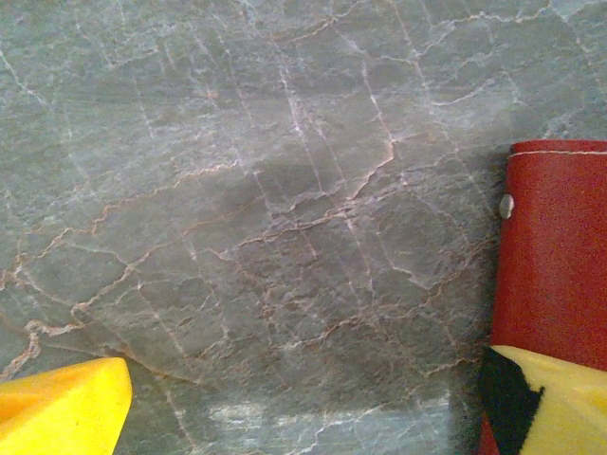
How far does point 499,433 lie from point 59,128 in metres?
0.130

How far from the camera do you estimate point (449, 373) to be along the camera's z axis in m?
0.106

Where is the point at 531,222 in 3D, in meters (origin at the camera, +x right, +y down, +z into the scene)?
(0.057, -0.002, 0.091)

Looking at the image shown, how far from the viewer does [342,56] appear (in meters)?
0.098

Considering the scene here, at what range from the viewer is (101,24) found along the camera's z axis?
3.65 inches

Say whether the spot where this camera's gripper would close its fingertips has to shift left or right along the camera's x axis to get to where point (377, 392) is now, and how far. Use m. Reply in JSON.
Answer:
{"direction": "right", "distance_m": 0.021}

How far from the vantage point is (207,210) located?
0.098 m

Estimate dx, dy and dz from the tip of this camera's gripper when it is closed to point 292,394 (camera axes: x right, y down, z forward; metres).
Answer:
(-0.003, 0.011, 0.009)

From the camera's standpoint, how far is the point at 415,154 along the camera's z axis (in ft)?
0.331

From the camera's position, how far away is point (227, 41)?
0.313ft

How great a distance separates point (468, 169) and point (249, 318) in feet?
0.237

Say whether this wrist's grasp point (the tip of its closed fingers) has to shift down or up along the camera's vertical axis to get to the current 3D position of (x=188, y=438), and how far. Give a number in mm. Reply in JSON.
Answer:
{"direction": "down", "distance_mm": 23}

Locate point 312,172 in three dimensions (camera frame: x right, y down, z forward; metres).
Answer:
(0.004, -0.015, 0.099)

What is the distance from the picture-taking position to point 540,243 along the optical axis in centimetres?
9.1

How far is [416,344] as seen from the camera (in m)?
0.105

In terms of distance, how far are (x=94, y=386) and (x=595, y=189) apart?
123 mm

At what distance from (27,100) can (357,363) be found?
11.0 centimetres

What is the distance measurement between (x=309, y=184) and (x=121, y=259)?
5.3cm

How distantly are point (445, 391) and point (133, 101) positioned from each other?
0.381 feet

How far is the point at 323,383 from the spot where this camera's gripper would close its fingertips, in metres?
0.014

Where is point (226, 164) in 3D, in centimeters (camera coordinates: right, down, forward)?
(-1.9, -1.7, 9.7)

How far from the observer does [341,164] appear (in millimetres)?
100
